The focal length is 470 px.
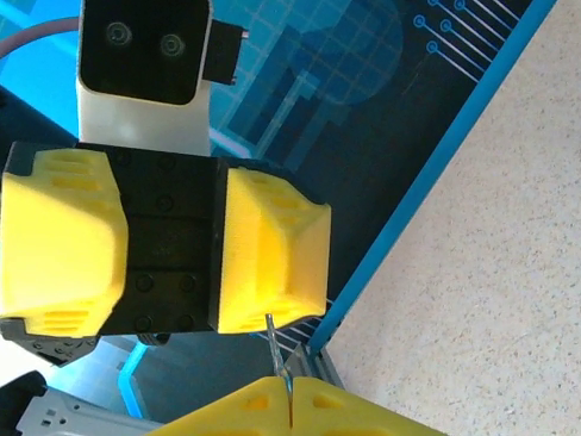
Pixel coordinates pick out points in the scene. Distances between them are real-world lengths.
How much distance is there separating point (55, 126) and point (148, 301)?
12.4 cm

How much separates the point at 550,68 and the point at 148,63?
0.58 metres

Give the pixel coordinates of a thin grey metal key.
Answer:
(273, 347)

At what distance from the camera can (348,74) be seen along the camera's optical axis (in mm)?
715

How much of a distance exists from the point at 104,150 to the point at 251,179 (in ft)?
0.18

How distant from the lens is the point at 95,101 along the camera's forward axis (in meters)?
0.17

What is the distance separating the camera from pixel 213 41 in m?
0.17

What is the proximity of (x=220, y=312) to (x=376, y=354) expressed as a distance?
1.551 feet

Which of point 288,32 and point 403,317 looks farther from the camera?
point 288,32

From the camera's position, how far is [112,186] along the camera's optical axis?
0.384 ft

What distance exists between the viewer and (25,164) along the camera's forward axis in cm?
11.7

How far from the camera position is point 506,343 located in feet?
1.39

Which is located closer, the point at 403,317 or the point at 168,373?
the point at 403,317

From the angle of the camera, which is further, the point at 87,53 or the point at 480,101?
the point at 480,101

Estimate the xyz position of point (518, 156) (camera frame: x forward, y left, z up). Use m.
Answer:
(0.549, -0.268, 0.072)

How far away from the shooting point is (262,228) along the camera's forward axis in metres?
0.13

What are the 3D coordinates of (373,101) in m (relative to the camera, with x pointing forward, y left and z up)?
(0.731, -0.128, 0.180)

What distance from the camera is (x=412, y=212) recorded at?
0.72 m
